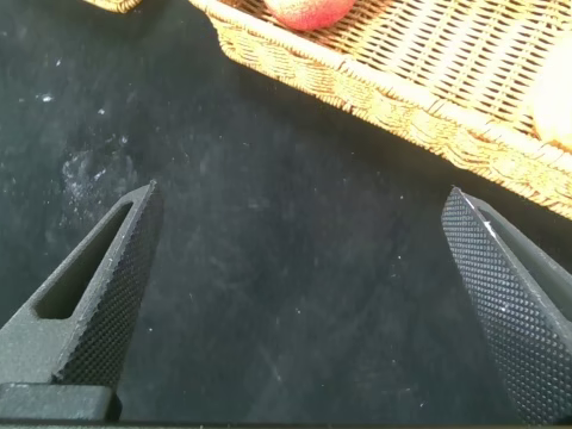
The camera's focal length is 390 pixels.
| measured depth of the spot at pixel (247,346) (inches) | 10.6 |
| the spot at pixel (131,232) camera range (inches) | 3.9 |
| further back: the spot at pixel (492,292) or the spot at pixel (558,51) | spot at pixel (558,51) |
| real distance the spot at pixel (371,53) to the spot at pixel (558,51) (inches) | 4.4 |
